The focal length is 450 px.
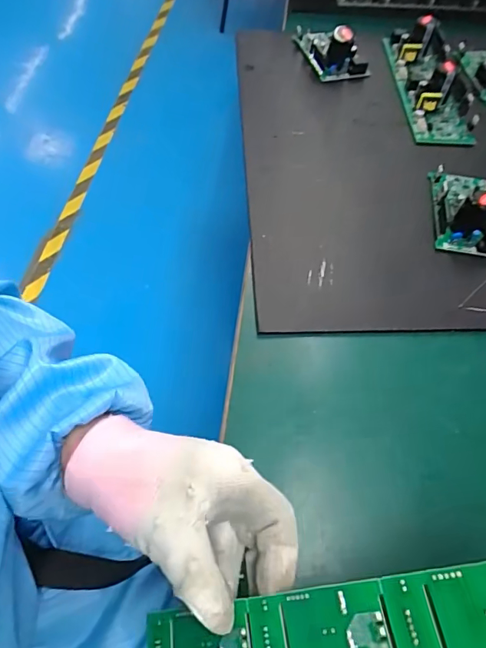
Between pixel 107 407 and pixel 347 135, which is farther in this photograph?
pixel 347 135

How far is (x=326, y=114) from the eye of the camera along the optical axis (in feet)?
1.804

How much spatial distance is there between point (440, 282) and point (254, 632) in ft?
1.064

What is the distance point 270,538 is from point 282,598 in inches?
1.05

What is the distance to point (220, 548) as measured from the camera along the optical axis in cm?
25.7

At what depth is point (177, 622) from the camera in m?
0.247

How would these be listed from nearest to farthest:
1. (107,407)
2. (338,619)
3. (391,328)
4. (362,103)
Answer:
(338,619), (107,407), (391,328), (362,103)

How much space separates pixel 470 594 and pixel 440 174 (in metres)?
0.411

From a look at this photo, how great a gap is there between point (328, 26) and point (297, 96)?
0.580 feet

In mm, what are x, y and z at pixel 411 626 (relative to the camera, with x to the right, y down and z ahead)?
(71, 127, 193)

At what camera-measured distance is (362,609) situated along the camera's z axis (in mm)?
204

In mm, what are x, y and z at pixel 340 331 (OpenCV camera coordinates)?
(85, 7, 391)

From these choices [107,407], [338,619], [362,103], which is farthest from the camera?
[362,103]

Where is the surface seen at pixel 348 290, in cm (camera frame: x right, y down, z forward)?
(9.7, -3.1, 41.2)

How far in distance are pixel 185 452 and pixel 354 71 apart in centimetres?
54.2

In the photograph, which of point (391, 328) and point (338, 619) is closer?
point (338, 619)

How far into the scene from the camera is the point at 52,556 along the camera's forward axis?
32.3 centimetres

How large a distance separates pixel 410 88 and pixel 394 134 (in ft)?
0.261

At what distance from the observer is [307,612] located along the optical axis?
215 mm

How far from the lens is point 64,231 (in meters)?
1.316

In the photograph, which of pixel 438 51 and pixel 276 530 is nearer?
pixel 276 530

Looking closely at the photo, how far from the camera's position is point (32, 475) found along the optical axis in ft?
0.772

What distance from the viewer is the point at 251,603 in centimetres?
23.0
